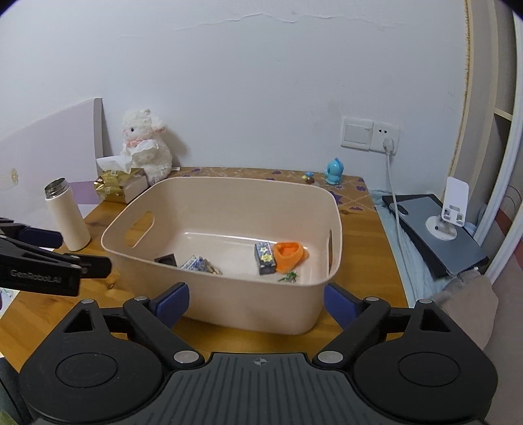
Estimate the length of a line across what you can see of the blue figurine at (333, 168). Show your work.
Actual span ≈ 7.4 cm
Endpoints: (329, 184), (337, 157)
Apparent span = sqrt((337 - 329)^2 + (184 - 157)^2) = 28 px
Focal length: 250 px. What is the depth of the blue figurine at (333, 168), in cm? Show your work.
Distance from the camera = focal length * actual span / apparent span = 250 * 7.4 / 28 = 66.1 cm
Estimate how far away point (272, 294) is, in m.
0.221
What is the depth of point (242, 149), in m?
0.696
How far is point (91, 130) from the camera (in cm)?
64.2
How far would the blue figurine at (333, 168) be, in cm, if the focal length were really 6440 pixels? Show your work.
Distance from the camera = focal length * actual span / apparent span = 6440 * 7.4 / 28 = 1702.0 cm
